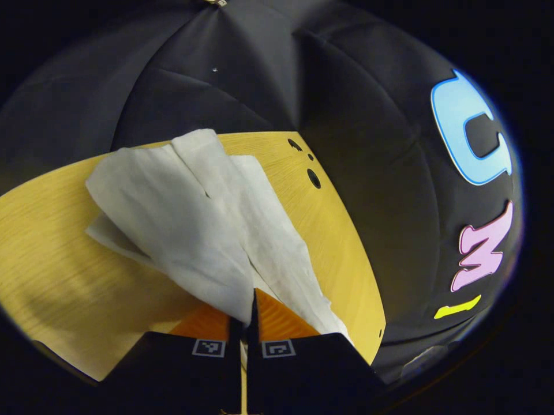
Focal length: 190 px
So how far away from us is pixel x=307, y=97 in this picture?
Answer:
It's 45.7 cm away.
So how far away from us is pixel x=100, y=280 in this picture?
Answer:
It's 6.7 cm away.
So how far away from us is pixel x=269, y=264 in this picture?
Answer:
It's 17.6 cm away.
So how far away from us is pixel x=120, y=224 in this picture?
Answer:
It's 8.5 cm away.
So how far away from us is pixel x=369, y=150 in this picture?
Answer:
It's 43.9 cm away.
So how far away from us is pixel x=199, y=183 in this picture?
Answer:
It's 15.4 cm away.
